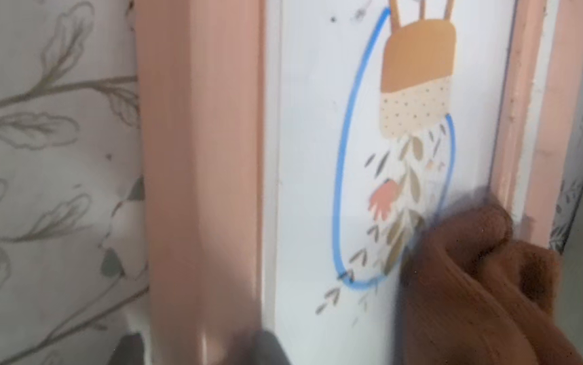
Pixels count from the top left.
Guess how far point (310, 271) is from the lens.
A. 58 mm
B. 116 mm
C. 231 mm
B

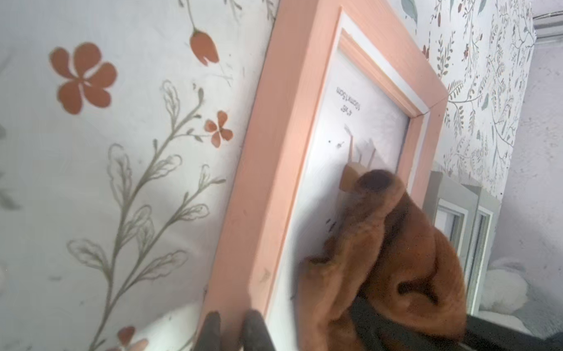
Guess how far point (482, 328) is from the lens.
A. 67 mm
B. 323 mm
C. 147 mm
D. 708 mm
C

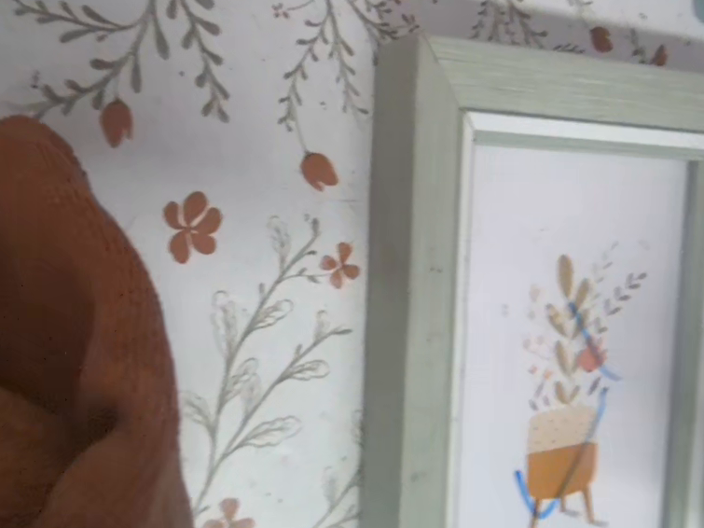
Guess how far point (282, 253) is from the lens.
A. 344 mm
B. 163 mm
B

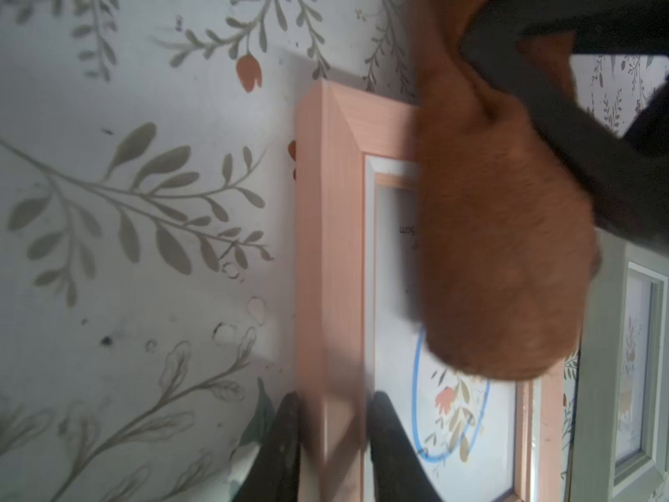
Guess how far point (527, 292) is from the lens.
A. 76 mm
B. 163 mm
A

